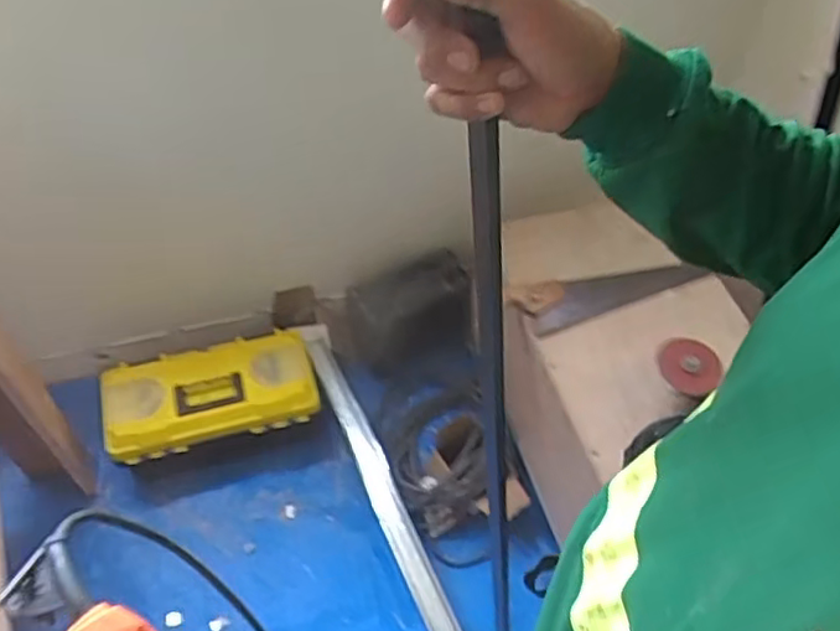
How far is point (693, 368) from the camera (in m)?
1.156
